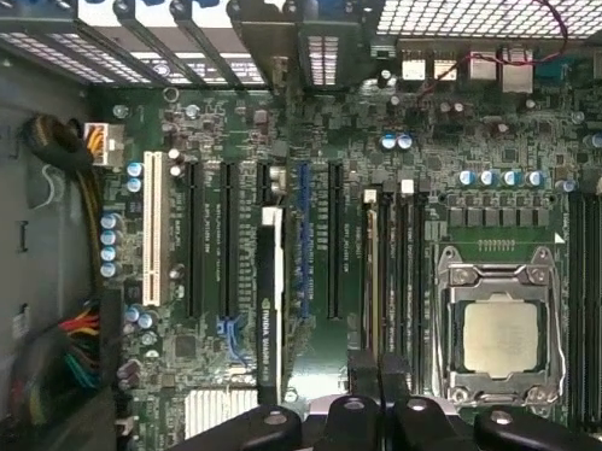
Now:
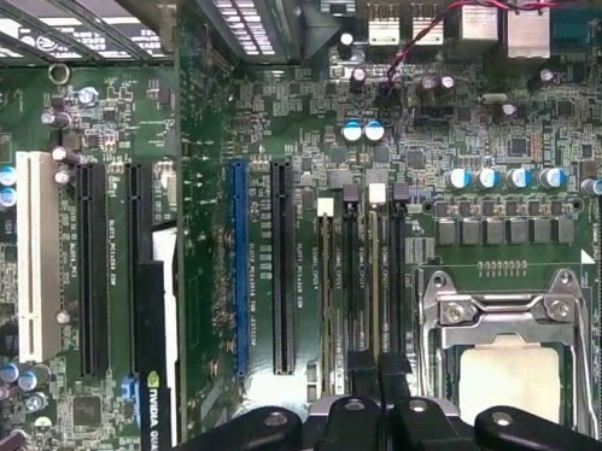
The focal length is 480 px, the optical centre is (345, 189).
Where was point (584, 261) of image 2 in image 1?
[557, 240]
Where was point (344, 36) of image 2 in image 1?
[384, 72]
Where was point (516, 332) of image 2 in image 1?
[506, 291]
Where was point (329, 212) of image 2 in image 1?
[374, 200]
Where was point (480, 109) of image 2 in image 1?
[482, 127]
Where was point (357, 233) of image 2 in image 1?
[390, 217]
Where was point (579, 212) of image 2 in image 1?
[553, 205]
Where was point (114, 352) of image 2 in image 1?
[207, 302]
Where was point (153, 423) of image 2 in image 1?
[265, 333]
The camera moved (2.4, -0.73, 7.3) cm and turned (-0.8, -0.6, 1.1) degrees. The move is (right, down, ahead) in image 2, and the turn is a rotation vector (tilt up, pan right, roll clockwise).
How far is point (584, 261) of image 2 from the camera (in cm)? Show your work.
In image 1: (557, 240)
Lens distortion: small
Corrected for the turn = (557, 240) rotated by (0.8, 0.6, -1.1) degrees = (564, 229)
Parallax in y = 229 - 261 = -32 px
Pixels from centre = 229 - 189 = 40 px
Depth = (focal length * move down - pixels from centre * move ahead) / parallax = (480 * (-0.73) - 40 * 7.3) / (-32) = (-350.4 - 292) / (-32) = -642.4 / (-32) = 20.1 cm
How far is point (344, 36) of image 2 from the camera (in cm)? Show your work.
In image 1: (384, 72)
Lens distortion: small
Corrected for the turn = (384, 72) rotated by (0.8, 0.6, -1.1) degrees = (387, 64)
Parallax in x = 387 - 344 = 43 px
Pixels from centre = 387 - 345 = 42 px
Depth = (focal length * move right - pixels from centre * move ahead) / parallax = (480 * 2.4 - 42 * 7.3) / 43 = (1152 - 306.6) / 43 = 845.4 / 43 = 19.7 cm
